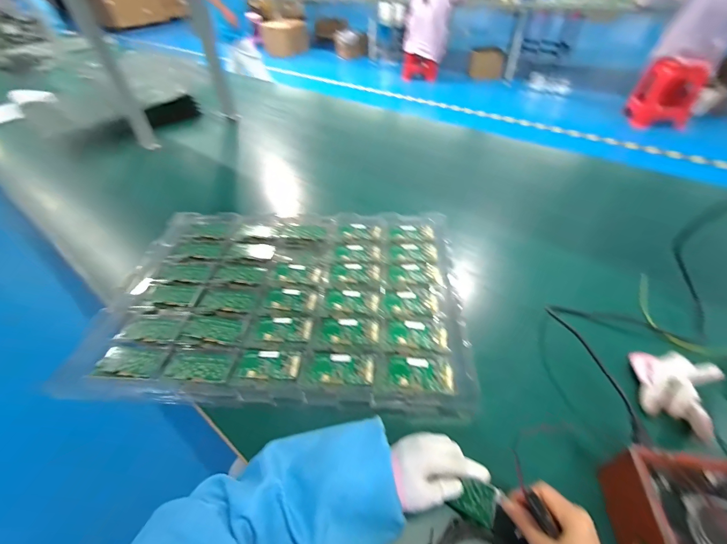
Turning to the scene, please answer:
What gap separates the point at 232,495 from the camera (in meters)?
0.349

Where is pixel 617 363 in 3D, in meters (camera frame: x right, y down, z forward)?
(0.396, 0.143, 0.503)

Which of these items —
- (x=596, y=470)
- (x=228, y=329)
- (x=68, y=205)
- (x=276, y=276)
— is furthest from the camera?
(x=68, y=205)

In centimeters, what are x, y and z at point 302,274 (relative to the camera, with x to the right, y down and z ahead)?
(-12.6, 0.6, 66.1)

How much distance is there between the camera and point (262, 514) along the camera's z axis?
342 millimetres

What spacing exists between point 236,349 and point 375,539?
337mm

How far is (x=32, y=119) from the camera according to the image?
154.4 cm

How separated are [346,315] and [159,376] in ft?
1.024

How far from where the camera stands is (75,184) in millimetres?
1091

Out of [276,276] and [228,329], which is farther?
[276,276]

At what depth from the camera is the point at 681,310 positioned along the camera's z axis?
580mm

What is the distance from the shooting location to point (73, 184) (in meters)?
1.088

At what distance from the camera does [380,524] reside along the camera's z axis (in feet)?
1.112

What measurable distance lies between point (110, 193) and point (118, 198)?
0.092 ft

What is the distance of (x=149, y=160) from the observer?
3.771 feet

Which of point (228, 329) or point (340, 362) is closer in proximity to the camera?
point (340, 362)

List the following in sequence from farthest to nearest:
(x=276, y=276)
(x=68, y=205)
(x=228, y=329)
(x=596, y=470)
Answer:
(x=68, y=205), (x=276, y=276), (x=228, y=329), (x=596, y=470)

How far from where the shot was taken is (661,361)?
479 millimetres

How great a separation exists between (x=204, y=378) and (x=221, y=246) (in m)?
0.336

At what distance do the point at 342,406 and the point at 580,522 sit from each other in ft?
0.984

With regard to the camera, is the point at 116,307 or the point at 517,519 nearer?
the point at 517,519

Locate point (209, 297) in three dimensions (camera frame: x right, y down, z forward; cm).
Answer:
(-29.4, 4.9, 61.3)

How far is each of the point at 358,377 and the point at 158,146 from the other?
1.156 m
